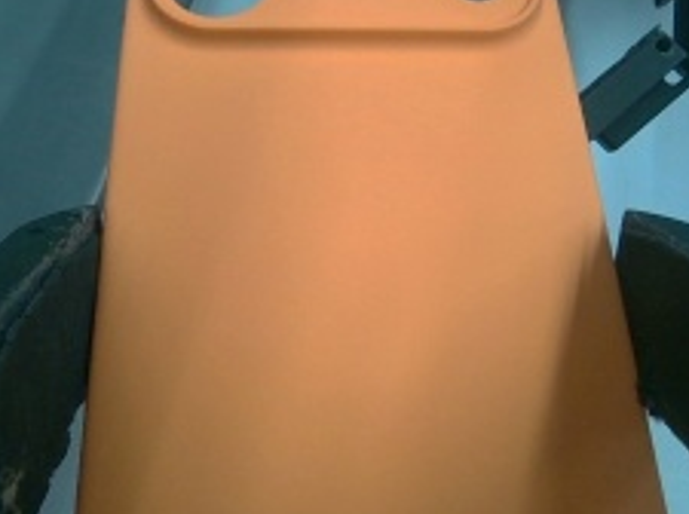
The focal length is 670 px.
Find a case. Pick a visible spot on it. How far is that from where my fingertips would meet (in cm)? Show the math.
Where the fingertips would meet: pixel (357, 249), depth ≈ 11.4 cm
Case: pixel (356, 218), depth ≈ 9.1 cm
Ahead = object depth − fingertip depth = 9.1 − 11.4 = -2.3 cm
Right of the fingertips ≈ -0.2 cm
Down from the fingertips ≈ -0.6 cm
Total distance = √(ahead² + right² + down²) = √((-2.3)² + (-0.2)² + (-0.6)²) = 2.4 cm
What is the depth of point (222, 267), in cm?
8.7
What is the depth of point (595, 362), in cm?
8.4
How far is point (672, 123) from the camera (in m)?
0.217
